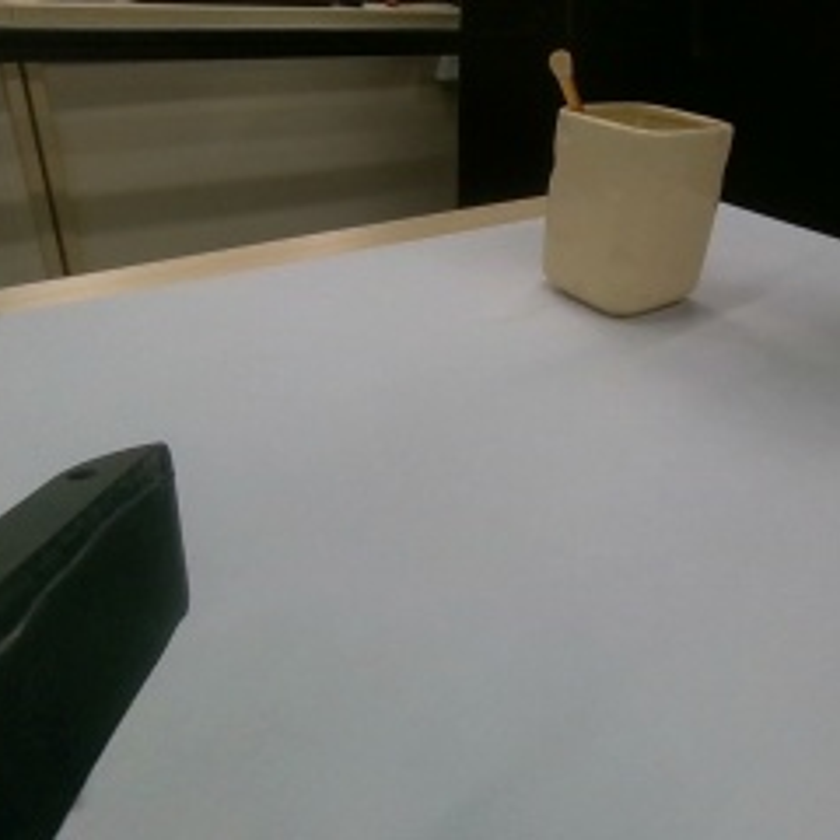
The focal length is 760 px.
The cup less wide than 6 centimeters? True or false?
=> false
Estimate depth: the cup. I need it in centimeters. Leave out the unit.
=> 42.2
